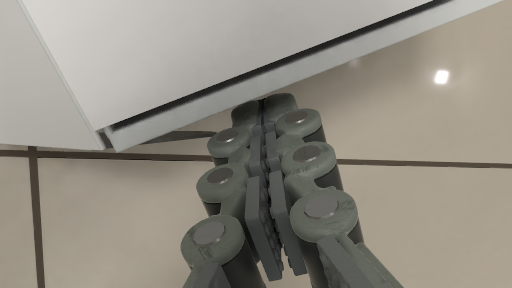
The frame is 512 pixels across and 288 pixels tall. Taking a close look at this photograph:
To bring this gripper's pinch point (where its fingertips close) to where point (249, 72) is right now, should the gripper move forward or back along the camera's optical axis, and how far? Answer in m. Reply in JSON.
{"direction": "back", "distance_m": 0.028}

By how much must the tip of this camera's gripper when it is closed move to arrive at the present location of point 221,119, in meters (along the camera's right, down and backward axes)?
(-0.023, -0.012, -0.063)

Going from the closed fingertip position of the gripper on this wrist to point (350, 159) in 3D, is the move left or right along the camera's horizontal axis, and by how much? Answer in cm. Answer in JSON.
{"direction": "right", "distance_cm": 5.1}

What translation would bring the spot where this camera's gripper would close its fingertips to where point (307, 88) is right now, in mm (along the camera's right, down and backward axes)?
(22, -29, -68)

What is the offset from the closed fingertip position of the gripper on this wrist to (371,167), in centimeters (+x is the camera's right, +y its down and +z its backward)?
(6.4, 1.5, -9.9)

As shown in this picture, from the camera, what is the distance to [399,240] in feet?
0.92

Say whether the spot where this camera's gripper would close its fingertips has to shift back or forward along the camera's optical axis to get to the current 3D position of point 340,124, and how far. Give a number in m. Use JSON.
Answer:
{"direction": "forward", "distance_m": 0.082}

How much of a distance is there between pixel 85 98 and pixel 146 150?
0.10 m

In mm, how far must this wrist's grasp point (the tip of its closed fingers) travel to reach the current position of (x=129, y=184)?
99

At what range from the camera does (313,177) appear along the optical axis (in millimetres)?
106

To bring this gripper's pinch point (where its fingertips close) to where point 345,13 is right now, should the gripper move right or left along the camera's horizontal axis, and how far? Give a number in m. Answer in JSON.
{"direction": "right", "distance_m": 0.019}

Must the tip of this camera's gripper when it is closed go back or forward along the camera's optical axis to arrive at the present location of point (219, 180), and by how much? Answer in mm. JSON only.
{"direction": "back", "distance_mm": 37}

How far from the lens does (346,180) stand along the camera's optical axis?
24.8 cm

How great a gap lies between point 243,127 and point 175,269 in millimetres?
137

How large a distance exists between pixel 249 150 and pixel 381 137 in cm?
13.9

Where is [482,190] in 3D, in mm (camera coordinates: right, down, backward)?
(154, 32, -280)

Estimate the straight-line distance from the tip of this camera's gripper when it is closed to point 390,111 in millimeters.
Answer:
114

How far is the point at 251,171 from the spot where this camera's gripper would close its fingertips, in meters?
0.03

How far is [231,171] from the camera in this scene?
0.12m

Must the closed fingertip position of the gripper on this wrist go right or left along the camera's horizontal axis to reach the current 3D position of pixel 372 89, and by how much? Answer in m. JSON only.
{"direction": "right", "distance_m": 0.059}
